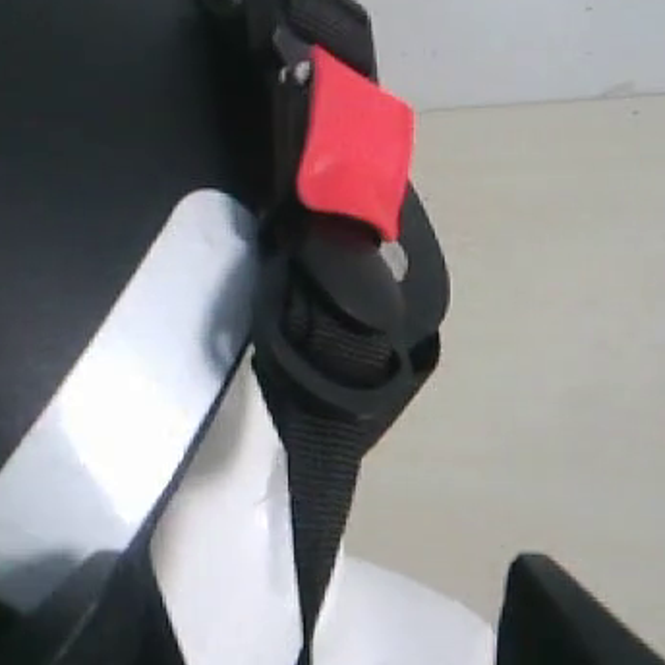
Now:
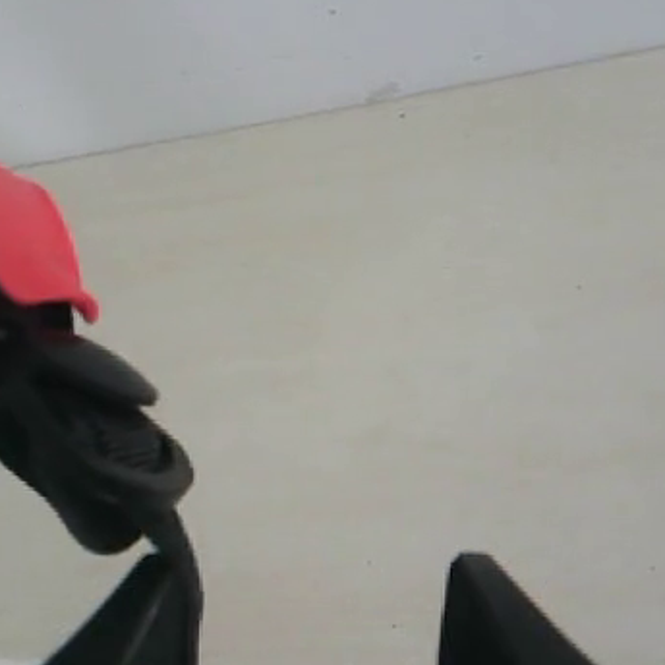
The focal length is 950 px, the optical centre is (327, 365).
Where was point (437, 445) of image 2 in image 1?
out of view
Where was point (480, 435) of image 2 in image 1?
out of view
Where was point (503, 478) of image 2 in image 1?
out of view
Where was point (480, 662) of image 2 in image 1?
on the gripper
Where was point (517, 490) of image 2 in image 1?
out of view
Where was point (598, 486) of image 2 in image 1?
out of view
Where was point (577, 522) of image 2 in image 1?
out of view
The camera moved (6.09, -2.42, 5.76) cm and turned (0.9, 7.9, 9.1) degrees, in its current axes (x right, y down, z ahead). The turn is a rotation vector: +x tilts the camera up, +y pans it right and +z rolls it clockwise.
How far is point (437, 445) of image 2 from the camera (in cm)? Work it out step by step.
Same point in image 1: out of view, so can't triangulate
Estimated depth ~ 44.6 cm
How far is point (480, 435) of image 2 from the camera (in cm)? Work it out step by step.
Same point in image 1: out of view, so can't triangulate
Estimated depth ~ 44.2 cm
